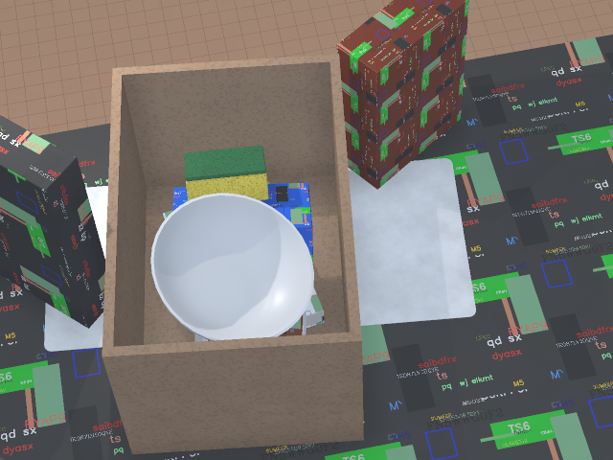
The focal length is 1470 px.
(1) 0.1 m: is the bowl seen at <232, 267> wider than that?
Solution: yes
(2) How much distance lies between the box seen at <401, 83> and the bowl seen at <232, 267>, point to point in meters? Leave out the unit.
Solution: 0.31
